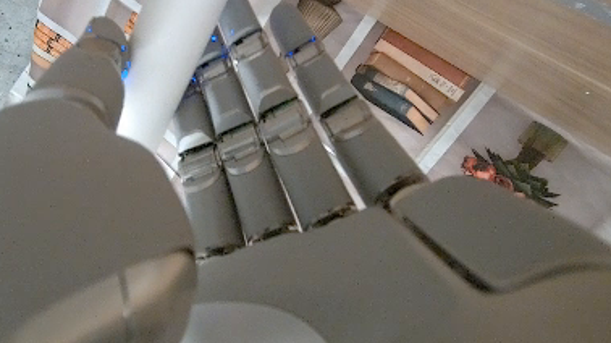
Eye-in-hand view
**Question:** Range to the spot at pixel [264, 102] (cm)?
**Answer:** around 12.1 centimetres

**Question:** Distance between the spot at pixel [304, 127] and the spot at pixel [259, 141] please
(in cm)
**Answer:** around 1.6 centimetres

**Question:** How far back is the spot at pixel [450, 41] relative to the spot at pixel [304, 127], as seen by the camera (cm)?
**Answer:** around 31.8 centimetres

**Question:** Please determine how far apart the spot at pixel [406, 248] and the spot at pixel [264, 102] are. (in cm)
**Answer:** around 6.9 centimetres

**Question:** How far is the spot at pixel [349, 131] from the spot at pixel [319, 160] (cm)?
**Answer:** around 1.4 centimetres

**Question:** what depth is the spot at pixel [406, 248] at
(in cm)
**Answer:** around 6.9 centimetres

